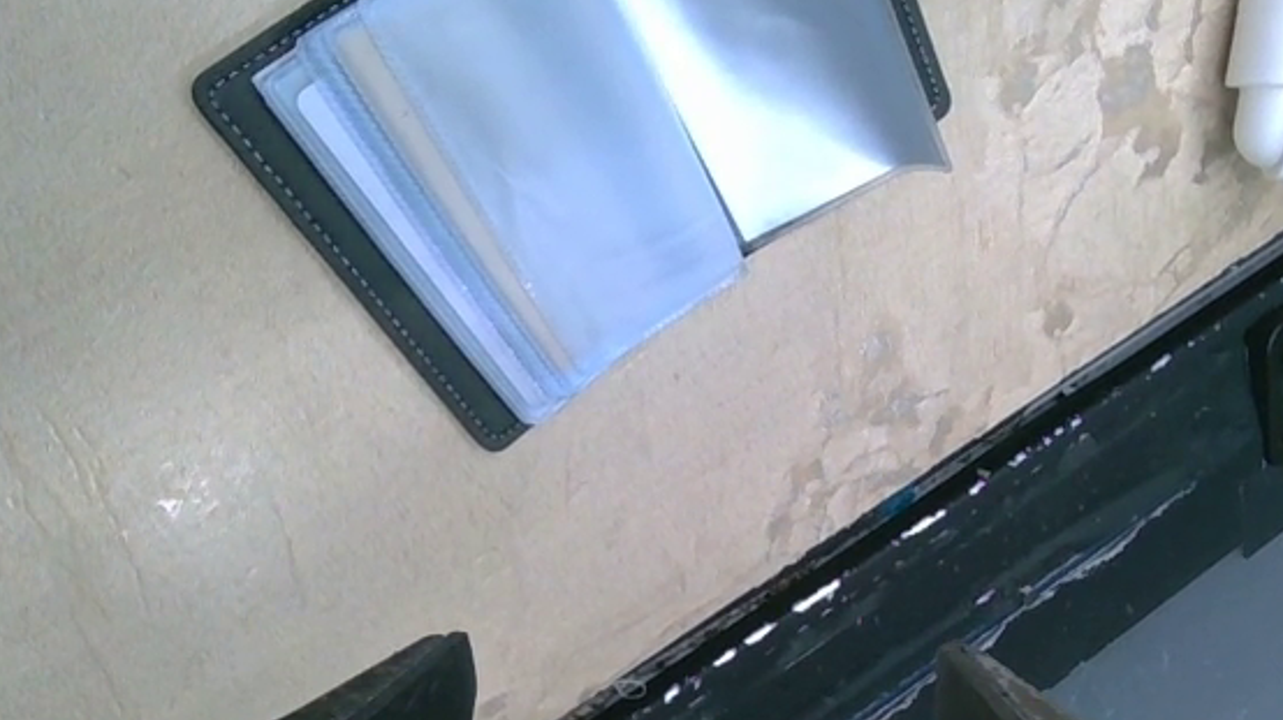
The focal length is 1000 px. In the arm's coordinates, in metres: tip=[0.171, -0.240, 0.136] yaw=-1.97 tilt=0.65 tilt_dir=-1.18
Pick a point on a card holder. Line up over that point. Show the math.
Card holder: pixel (434, 313)
Going straight down, the gripper lands at: (485, 419)
Gap right in the picture ≈ -0.011 m
Gap up in the picture ≈ 0.029 m
Picture right, in the arm's axes = (cos(yaw), sin(yaw)) = (cos(-1.97), sin(-1.97)) = (-0.389, -0.921)
Picture up, in the arm's axes = (-sin(yaw), cos(yaw)) = (0.921, -0.389)
Move = gap right × picture right + gap up × picture up = -0.011 × (-0.389, -0.921) + 0.029 × (0.921, -0.389) = (0.031, -0.001) m
Goal = tip + move = (0.171, -0.240) + (0.031, -0.001) = (0.202, -0.241) m
Length of the move = √(0.031² + (-0.001)²) = 0.031 m
Lined up to begin with (within 0.02 m)? 0.031 ≥ 0.02, so no
